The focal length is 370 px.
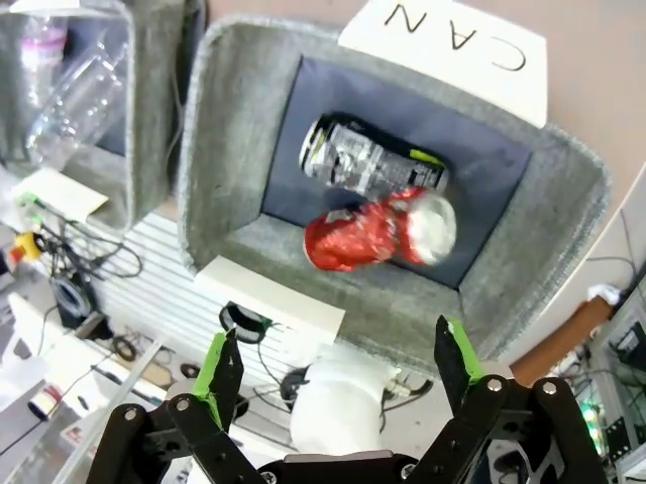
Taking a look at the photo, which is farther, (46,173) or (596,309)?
(596,309)

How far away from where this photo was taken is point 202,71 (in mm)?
204

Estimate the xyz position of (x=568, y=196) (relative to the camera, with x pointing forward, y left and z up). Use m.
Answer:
(0.213, -0.177, 0.039)

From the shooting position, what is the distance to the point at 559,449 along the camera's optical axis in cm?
6.5

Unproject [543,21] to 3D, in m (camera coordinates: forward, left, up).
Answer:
(0.202, -0.174, 0.177)

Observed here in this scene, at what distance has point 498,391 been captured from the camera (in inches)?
3.44

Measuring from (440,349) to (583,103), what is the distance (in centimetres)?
24.3

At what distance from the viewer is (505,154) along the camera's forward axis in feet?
0.83

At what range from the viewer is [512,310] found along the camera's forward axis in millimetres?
259

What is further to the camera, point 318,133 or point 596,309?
point 596,309

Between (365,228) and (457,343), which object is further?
(365,228)

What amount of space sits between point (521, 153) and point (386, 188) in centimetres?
11.3

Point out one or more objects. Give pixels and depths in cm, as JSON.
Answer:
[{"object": "CAN basket", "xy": [243, 110], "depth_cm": 26.6}]

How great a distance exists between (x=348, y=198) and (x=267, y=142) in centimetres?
8.5

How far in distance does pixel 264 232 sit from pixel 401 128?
0.15 m

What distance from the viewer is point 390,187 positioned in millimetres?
275

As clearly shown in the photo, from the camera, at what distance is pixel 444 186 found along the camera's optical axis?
0.890ft

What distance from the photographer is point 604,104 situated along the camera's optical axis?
212 mm
